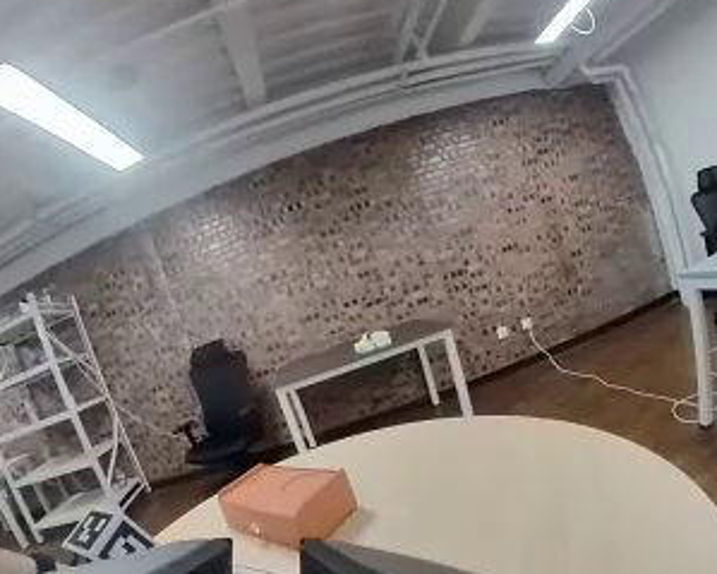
- Which lies at a shorter distance from the camera: the point at column 401, row 121 or the point at column 123, row 207?
- Pretty sure it's the point at column 123, row 207.
- what is distance between the point at column 123, row 207 and the point at column 264, row 371
- roughly 1.87 meters
- Say the depth of the point at column 20, row 455.
- 2.07 meters or so.
- What distance separates the point at column 130, row 207 from the camera?
- About 2.68 meters.
